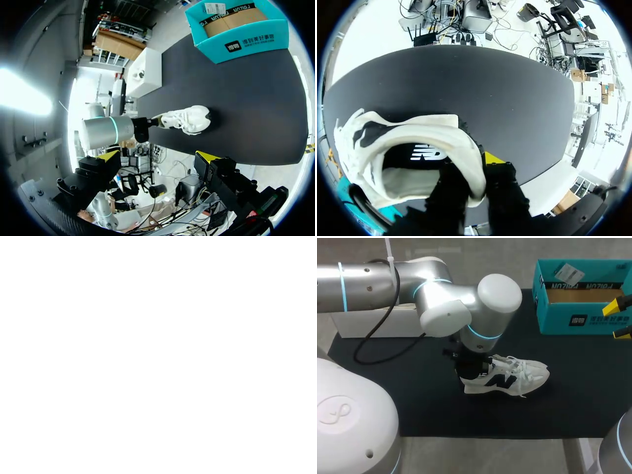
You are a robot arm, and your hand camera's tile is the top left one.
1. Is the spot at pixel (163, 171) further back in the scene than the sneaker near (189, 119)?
yes
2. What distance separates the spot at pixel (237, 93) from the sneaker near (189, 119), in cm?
22 cm
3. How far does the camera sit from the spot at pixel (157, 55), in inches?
28 in
